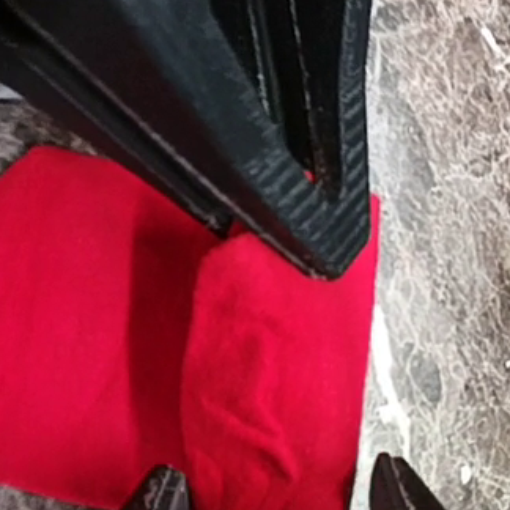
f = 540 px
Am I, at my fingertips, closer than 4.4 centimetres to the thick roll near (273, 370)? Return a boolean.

True

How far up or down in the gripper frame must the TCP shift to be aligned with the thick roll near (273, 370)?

Up 2.1 centimetres

